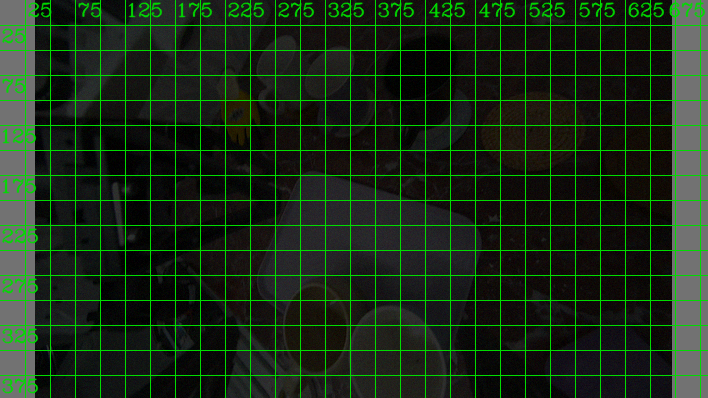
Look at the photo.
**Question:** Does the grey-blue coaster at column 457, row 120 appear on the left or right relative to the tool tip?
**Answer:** Right.

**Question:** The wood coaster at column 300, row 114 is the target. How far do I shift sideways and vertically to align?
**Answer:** Left: 8.7 centimetres / up: 2.6 centimetres.

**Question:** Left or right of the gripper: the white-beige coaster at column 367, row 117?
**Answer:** Right.

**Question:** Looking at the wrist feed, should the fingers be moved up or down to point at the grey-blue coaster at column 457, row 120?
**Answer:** Up.

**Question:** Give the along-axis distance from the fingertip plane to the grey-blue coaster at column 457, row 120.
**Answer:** 28.3 centimetres.

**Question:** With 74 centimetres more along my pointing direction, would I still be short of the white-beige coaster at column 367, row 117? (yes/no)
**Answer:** No.

